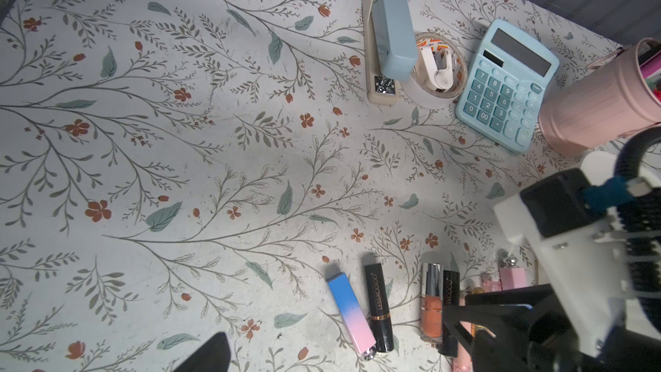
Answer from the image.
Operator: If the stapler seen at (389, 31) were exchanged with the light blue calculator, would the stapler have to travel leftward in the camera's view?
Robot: No.
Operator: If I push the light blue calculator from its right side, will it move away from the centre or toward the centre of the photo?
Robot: Toward the centre.
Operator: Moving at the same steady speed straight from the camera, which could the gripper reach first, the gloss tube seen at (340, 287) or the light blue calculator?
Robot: The gloss tube.
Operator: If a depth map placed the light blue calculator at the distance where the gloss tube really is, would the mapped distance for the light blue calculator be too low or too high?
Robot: Too low.
